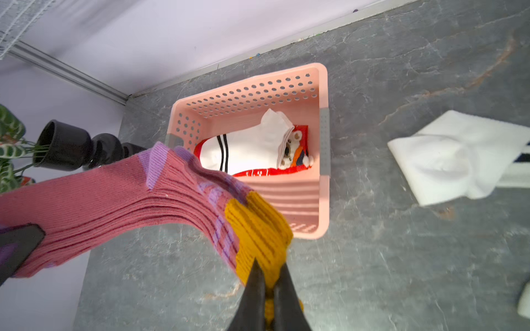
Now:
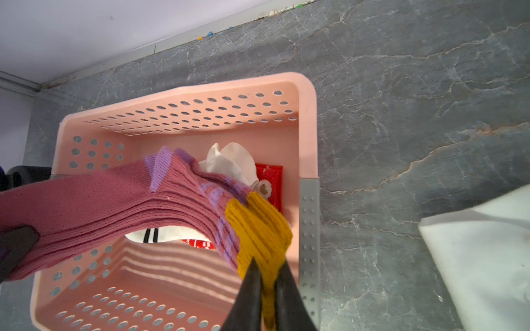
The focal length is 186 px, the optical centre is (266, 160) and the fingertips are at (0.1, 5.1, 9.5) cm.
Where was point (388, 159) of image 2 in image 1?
[372, 115]
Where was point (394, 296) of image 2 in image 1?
[378, 192]
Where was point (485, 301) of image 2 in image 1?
[421, 172]
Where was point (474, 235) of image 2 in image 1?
[415, 142]
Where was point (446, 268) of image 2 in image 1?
[402, 163]
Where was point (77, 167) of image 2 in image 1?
[178, 132]
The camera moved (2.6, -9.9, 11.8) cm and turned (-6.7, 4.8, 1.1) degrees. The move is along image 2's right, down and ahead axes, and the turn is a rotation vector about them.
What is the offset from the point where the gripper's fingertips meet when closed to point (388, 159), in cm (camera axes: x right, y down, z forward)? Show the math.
Match in image 1: (372, 115)
Lens distortion: small, but non-square pixels can throw off triangulation
Depth by eye ≈ 16.9 cm
Right of the camera = (x − centre x) × depth / focal length = (388 − 266) × 16.9 / 186 = 11.1 cm
Down from the camera = (y − centre y) × depth / focal length = (159 − 160) × 16.9 / 186 = -0.1 cm
Offset = (right, down, depth) − fingertips = (11.1, -0.1, 16.9) − (0.1, 5.1, 9.5) = (11.0, -5.2, 7.4) cm
Would the fingertips close on that exact spot? no
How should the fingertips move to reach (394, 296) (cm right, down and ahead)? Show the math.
Match in image 1: (378, 192)
Lens distortion: small
With the camera's turn undone = (378, 192) rotated by (6.7, -4.8, -1.1) degrees = (357, 167)
Parallax in y = 167 − 296 = -129 px
Pixels from centre = 167 − 160 = 7 px
Depth = (focal length × move down − pixels from centre × move ahead) / parallax = (186 × (-9.9) − 7 × 11.8) / (-129) = (-1841.4 − 82.6) / (-129) = -1924 / (-129) = 14.9 cm
Right of the camera ≈ 10.3 cm
Down from the camera ≈ 10.2 cm
Offset = (right, down, depth) − fingertips = (10.3, 10.2, 14.9) − (0.1, 5.1, 9.5) = (10.2, 5.1, 5.4) cm
Would the fingertips close on that exact spot? no
